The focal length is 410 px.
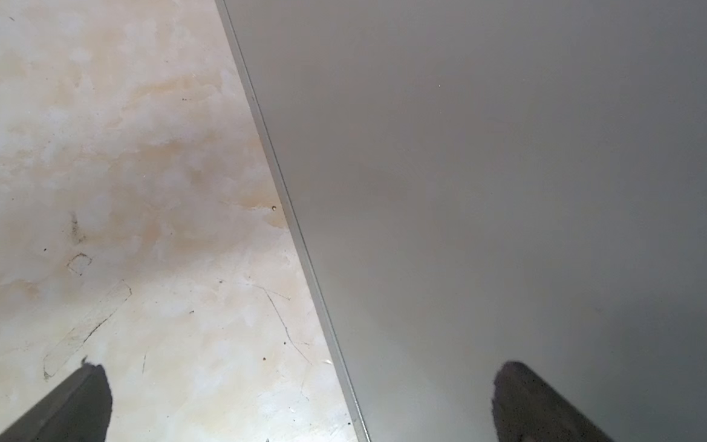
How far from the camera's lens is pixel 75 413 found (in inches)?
3.25

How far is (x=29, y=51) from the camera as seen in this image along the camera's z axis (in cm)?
27.4

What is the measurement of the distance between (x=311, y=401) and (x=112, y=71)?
0.928ft

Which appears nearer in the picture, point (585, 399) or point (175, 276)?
point (585, 399)

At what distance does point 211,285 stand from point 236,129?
0.12m

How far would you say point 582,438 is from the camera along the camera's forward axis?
0.08m

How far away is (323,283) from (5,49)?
29.8cm

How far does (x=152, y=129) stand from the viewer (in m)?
0.30

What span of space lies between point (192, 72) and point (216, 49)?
3.1 cm

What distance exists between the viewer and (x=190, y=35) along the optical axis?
0.32m

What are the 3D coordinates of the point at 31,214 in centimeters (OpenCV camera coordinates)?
(-22.7, -0.3, 25.8)

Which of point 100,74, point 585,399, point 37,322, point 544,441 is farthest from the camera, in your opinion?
point 100,74

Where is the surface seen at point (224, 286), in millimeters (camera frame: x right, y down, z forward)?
(-96, 44, 297)

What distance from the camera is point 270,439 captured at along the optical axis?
292mm

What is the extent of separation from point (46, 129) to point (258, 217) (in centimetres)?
17.2

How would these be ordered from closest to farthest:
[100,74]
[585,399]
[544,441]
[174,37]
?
1. [544,441]
2. [585,399]
3. [100,74]
4. [174,37]

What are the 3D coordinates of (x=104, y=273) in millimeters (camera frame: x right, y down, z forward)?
(-174, 34, 270)

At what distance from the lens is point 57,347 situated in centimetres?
25.4

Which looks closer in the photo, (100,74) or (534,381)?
(534,381)

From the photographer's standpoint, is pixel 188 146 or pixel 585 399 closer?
pixel 585 399

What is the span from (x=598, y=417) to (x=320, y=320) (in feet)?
0.72

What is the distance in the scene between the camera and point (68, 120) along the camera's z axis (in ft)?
0.91

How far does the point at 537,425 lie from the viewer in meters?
0.09
